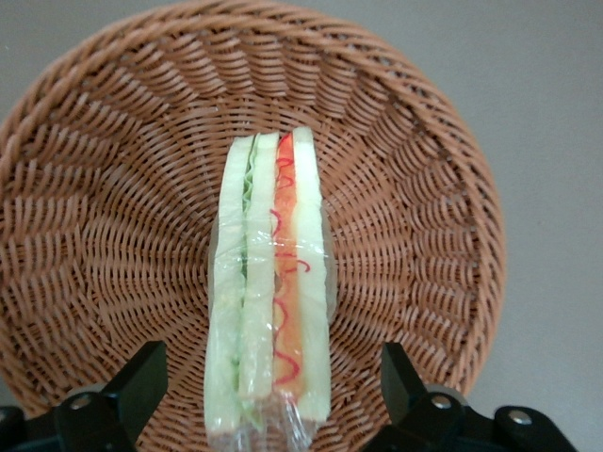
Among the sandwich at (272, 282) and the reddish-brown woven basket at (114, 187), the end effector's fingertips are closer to the sandwich.
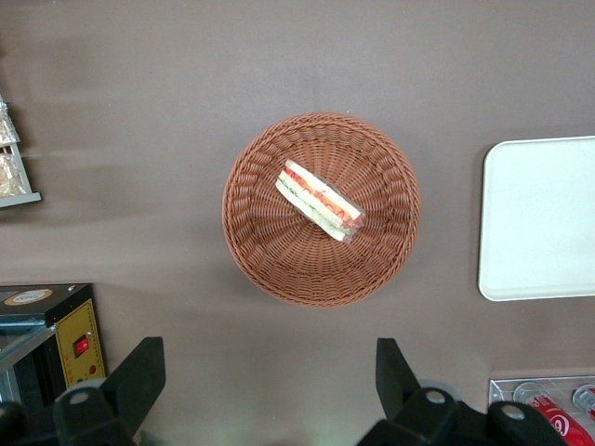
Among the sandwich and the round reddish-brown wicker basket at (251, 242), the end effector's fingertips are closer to the sandwich.
